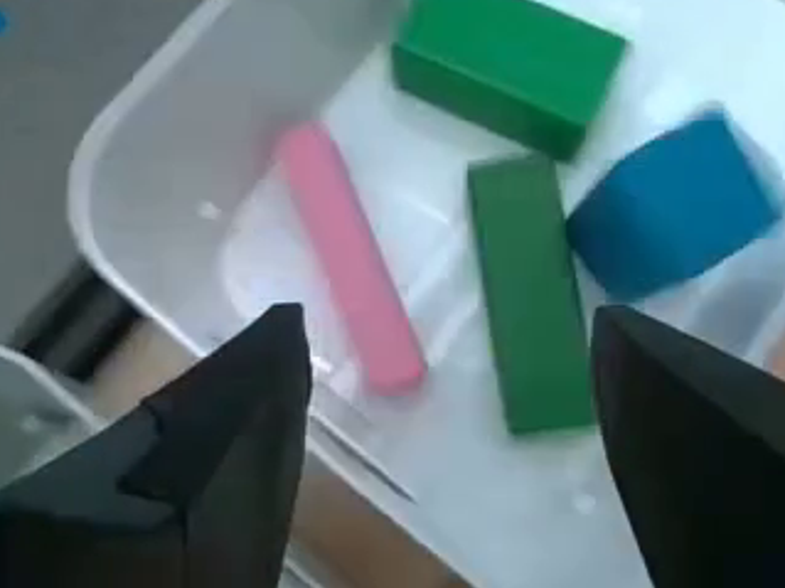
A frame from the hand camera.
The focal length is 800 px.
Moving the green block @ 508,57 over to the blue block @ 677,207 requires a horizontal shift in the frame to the right.
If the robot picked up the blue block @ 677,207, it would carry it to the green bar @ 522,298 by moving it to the left in the frame.
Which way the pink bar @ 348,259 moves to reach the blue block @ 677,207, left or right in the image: right.
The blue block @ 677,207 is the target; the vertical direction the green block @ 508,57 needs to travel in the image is down.
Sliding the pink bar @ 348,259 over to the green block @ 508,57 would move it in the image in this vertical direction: up.
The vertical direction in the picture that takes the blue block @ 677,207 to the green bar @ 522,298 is down.
